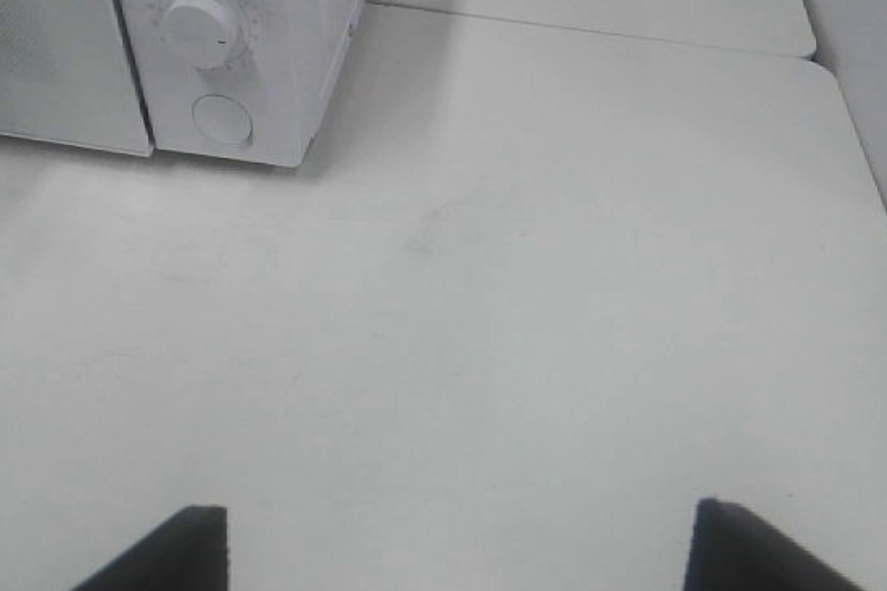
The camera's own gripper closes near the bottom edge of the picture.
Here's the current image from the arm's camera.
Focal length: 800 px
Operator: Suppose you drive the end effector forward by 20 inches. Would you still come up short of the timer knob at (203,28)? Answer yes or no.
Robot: no
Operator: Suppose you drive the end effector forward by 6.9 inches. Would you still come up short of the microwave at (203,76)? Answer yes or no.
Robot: yes
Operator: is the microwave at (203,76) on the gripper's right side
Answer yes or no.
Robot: no
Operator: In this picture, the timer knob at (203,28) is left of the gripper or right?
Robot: left
